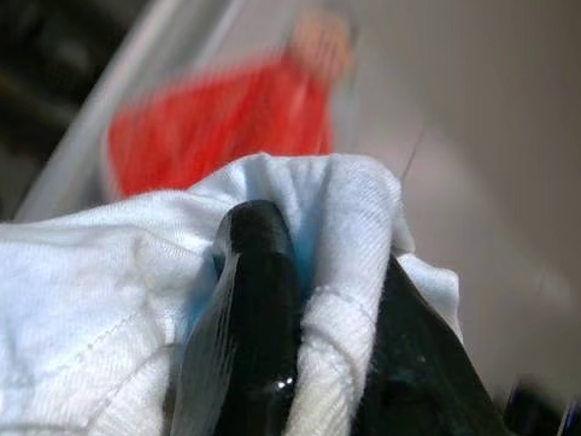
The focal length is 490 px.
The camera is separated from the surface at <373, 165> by 0.086 meters.
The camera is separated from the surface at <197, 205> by 0.107 meters.
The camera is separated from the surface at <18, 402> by 0.060 meters.
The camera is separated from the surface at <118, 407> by 0.066 meters.
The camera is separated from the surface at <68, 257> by 0.080 meters.
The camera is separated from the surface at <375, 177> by 0.082 meters.
